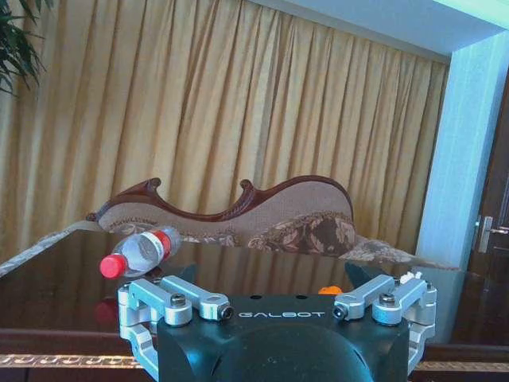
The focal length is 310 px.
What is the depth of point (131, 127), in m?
2.31
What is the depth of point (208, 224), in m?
1.91
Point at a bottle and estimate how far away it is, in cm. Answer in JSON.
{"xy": [140, 252], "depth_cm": 51.2}
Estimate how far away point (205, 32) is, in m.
2.38
